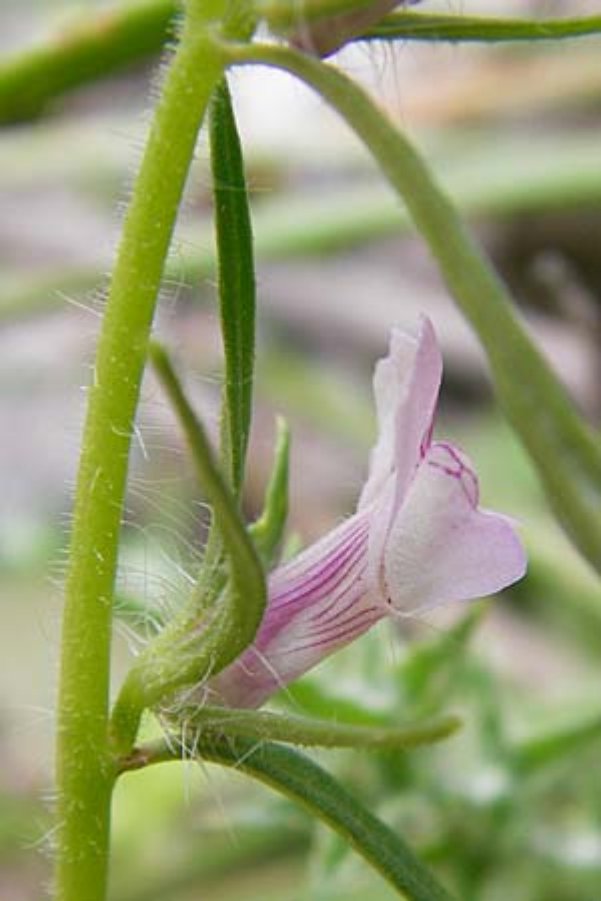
**Say the depth of the white petal seen at (403, 409).**
In this image, the depth of the white petal seen at (403, 409) is roughly 8.9 cm.

**how far is the white petal seen at (403, 409) from the narrow green leaf seen at (231, 281) in real life**
Measured point to point, the narrow green leaf seen at (231, 281) and the white petal seen at (403, 409) are 0.7 cm apart.

**Report the depth value at the narrow green leaf seen at (231, 281).**
Measured from the camera, the narrow green leaf seen at (231, 281) is 8.9 cm away.

